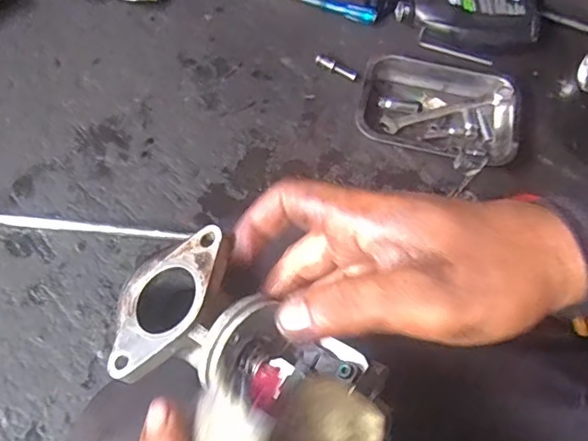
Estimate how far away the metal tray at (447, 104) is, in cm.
88.5
